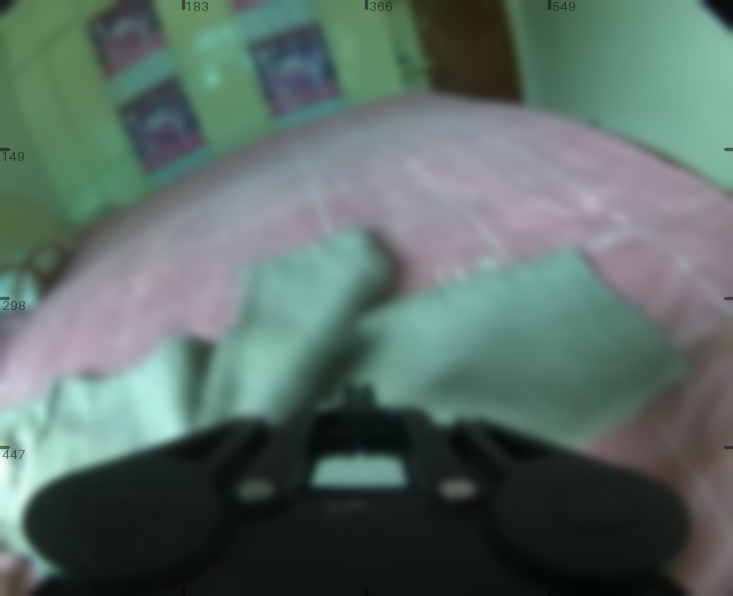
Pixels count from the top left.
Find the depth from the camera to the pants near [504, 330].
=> 20.7 centimetres
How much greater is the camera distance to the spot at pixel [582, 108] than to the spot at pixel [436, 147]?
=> 123.6 centimetres
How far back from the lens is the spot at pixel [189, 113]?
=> 142.5 centimetres
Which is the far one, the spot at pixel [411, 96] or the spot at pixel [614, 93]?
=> the spot at pixel [614, 93]
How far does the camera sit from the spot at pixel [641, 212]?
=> 26.4 centimetres
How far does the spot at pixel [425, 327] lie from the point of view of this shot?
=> 22.4 centimetres
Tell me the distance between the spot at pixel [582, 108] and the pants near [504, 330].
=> 262.9 centimetres
